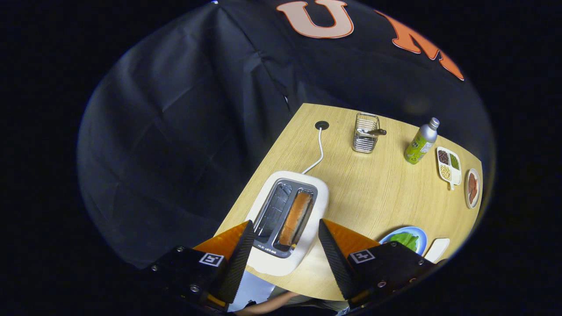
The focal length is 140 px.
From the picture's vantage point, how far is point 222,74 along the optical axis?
552mm

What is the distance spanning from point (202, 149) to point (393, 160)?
0.807 m

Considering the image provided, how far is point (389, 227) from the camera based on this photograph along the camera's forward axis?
0.883 feet

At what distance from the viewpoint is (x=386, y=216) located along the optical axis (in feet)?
0.951

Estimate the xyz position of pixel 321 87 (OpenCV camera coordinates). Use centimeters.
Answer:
(20.7, -49.5, 69.6)

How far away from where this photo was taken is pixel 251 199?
429 mm

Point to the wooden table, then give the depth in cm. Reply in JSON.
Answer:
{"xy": [368, 192], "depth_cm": 34.7}

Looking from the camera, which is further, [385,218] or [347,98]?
[347,98]

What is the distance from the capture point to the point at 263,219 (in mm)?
229

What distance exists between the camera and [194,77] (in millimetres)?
452

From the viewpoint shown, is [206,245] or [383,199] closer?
[206,245]

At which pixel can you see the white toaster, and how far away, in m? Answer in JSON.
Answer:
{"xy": [287, 219], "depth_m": 0.211}

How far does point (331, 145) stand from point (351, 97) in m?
0.408

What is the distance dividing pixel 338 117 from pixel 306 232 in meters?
0.527

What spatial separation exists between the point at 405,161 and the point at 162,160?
0.967 meters

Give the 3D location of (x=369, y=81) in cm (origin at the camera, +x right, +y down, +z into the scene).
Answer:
(38.3, -42.5, 46.2)

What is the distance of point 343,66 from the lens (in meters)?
0.469

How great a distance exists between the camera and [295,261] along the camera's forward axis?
16.7 cm

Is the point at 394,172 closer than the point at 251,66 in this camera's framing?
Yes

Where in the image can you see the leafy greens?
(406, 240)
